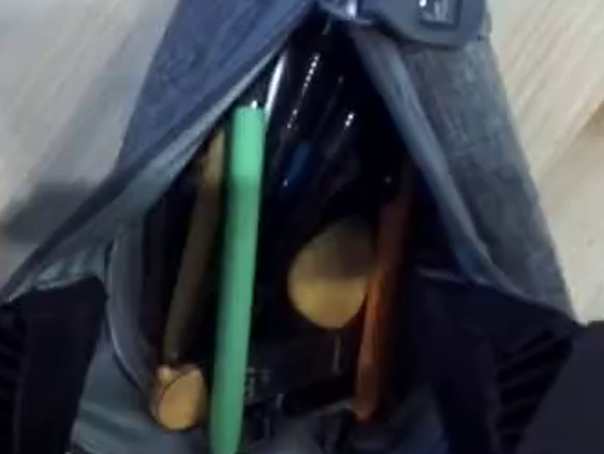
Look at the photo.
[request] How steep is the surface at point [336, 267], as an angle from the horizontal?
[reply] 27°.
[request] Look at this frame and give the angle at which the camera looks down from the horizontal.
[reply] 82°.
